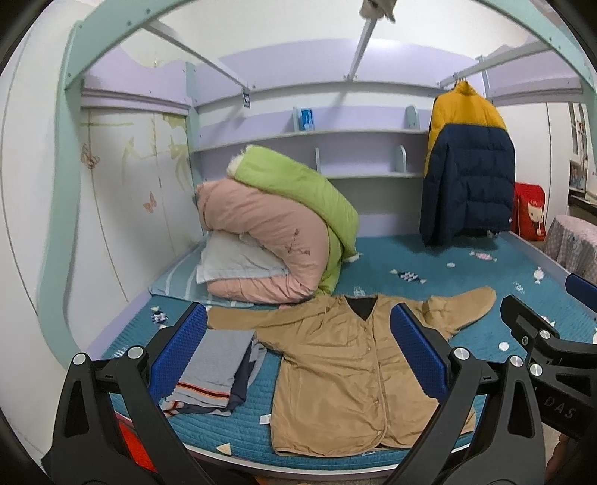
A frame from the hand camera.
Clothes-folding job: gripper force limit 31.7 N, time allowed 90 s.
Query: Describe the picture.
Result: A robot gripper faces a bed with a tan jacket spread out on it, folded clothes, piled bedding, and a navy and yellow jacket hanging up.
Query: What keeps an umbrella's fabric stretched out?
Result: Its ribs
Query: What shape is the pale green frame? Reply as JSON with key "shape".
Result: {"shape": "curved"}
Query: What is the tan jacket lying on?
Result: The teal bed cover
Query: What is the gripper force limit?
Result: The gripper force limit is 31.7 N.
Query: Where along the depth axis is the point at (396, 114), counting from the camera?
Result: around 100.4cm
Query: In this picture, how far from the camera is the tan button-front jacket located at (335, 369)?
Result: around 48.0cm
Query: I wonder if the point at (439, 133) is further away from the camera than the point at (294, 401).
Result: yes
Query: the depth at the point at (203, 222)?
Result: around 84.2cm
